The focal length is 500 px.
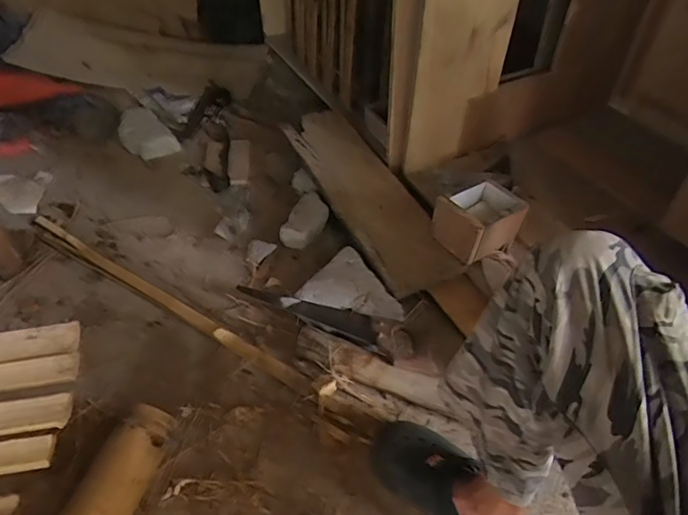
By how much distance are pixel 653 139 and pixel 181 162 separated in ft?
4.157

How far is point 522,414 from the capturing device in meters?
0.576

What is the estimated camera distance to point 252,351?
1007mm

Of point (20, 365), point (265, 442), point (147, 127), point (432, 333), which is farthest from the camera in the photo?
point (147, 127)

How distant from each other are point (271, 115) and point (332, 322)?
0.804m

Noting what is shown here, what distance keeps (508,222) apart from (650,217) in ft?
1.262

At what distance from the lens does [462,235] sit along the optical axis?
1.035 m

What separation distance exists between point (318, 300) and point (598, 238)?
62.0 cm

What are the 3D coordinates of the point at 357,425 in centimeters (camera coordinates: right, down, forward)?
(2.5, 30.1, 88.9)

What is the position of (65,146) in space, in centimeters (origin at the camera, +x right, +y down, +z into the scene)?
(-85.9, -34.1, 153.3)

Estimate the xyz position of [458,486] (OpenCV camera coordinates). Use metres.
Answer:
(0.164, 0.328, 0.713)

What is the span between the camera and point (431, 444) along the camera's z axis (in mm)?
805

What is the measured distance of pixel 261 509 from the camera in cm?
80.2

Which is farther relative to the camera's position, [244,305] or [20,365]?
[244,305]

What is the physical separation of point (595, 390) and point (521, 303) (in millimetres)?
108

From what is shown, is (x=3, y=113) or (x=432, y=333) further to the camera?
(x=3, y=113)

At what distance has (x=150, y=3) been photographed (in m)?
1.819

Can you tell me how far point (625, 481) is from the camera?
44.7cm

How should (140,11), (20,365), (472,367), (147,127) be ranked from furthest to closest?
(140,11), (147,127), (472,367), (20,365)

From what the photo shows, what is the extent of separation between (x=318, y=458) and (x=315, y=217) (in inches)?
21.63

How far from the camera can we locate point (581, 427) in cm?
47.6

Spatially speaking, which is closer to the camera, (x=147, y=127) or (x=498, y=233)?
(x=498, y=233)

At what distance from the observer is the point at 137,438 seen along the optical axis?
2.616 ft
